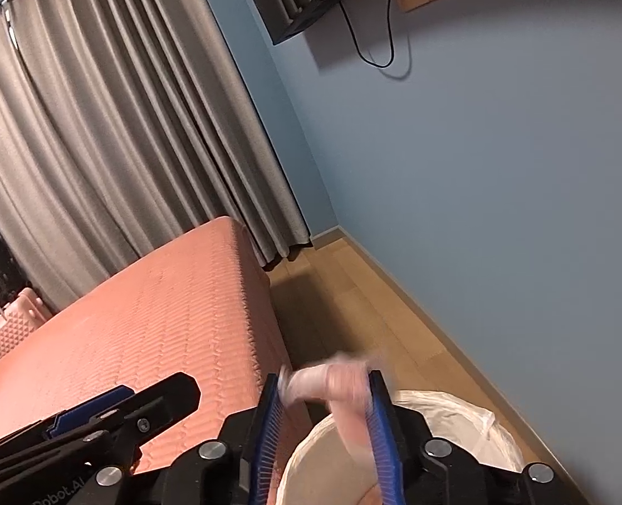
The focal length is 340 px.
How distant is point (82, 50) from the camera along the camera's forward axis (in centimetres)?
120.3

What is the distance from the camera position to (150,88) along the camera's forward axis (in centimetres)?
137.3

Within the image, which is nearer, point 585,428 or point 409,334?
point 585,428

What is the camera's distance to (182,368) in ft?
1.877

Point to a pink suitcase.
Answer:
(8,318)

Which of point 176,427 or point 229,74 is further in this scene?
point 229,74

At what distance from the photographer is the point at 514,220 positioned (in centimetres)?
49.1

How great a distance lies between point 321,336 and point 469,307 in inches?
25.57

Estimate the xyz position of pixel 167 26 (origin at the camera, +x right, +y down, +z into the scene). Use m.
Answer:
(-0.679, -1.112, 1.291)

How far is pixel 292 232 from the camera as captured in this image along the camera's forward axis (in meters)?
1.896

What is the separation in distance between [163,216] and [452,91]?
1550 millimetres

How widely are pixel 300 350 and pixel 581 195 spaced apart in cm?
110.3

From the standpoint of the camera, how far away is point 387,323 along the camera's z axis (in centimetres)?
120.6

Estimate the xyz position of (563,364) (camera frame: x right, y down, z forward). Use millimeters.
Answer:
(449, 183, 467)

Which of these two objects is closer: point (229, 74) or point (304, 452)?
point (304, 452)

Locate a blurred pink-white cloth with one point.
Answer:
[336,378]

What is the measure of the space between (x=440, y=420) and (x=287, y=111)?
156.9 centimetres

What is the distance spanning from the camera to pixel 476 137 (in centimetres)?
49.5

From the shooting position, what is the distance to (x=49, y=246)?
150.7 centimetres
